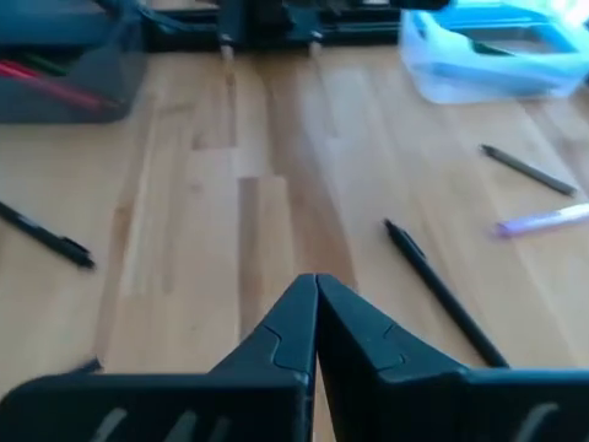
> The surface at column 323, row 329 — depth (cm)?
The camera is 8.7 centimeters from the surface at column 323, row 329.
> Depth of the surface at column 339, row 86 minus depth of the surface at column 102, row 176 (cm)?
Just about 9.5 centimeters.
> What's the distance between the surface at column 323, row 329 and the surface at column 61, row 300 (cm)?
Roughly 26.3 centimeters in a straight line.
